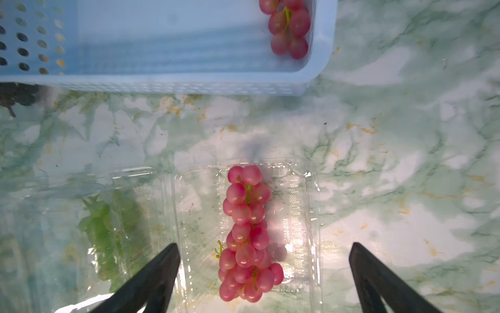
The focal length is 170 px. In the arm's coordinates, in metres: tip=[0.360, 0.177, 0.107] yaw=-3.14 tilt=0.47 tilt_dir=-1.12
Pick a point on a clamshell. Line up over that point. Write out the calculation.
Clamshell: pixel (300, 216)
Where the gripper would land: (280, 198)
Error right in the image ~ 0.022 m
Error up in the image ~ -0.017 m
Image right, in the arm's axes = (cos(yaw), sin(yaw)) = (cos(-3.14), sin(-3.14)) = (-1.000, -0.002)
Image up, in the arm's axes = (-sin(yaw), cos(yaw)) = (0.002, -1.000)
Move = error right * image right + error up * image up = 0.022 * (-1.000, -0.002) + (-0.017) * (0.002, -1.000) = (-0.022, 0.017) m
Goal = tip + move = (0.360, 0.177) + (-0.022, 0.017) = (0.338, 0.194) m
Length of the move = sqrt((-0.022)**2 + 0.017**2) = 0.028 m
Lined up to begin with (within 0.02 m)? 0.028 >= 0.02, so no
